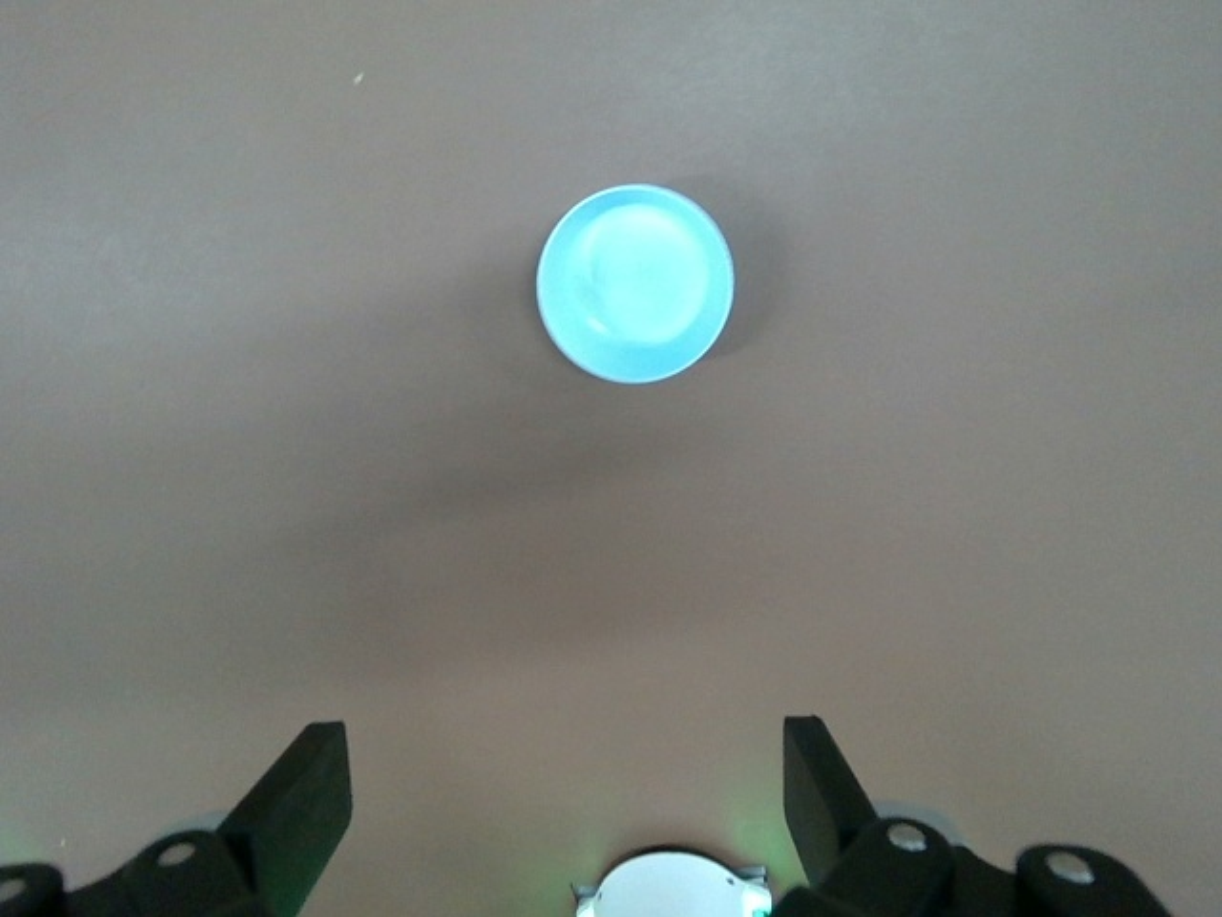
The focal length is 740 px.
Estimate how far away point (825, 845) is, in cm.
11.8
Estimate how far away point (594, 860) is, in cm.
69.6
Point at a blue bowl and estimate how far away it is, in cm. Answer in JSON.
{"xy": [634, 266], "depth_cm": 48.2}
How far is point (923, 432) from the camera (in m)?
0.520
